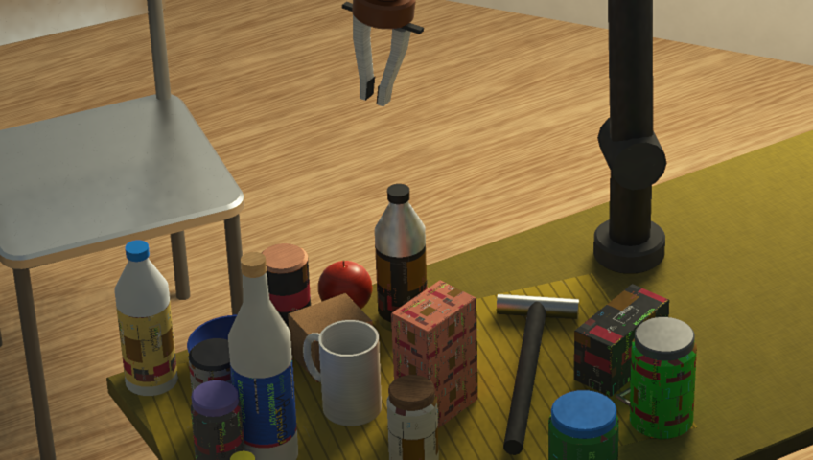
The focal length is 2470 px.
* **the jar located at (217, 421) depth (from camera) (meters):** 3.01
* **the bottle located at (263, 368) range from camera (meters):** 3.00
* **straight-line distance the bottle located at (263, 368) to the jar located at (217, 421) (meters):** 0.09
* **distance camera to the surface at (258, 318) (meters):** 2.98
* **depth reading for the mug located at (347, 371) (meters):** 3.12
* **depth of the hammer located at (529, 356) (meters):** 3.23
